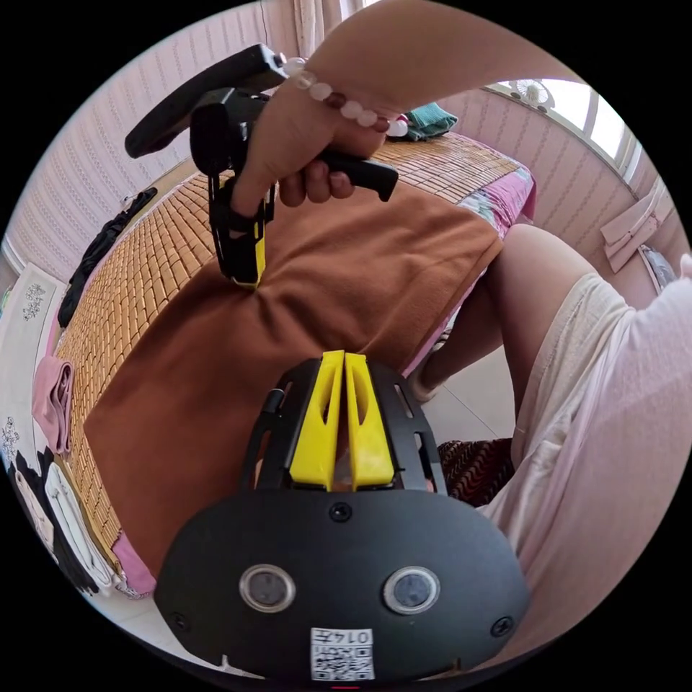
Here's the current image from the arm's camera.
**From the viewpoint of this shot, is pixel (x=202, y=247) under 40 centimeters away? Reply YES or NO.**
YES

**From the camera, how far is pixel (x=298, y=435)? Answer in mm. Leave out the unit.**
72

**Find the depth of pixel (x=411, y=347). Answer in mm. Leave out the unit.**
132

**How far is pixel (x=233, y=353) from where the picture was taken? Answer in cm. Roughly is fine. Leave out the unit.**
14

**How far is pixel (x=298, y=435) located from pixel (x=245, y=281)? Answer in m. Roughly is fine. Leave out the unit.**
0.14

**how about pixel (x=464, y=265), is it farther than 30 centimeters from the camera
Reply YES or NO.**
NO

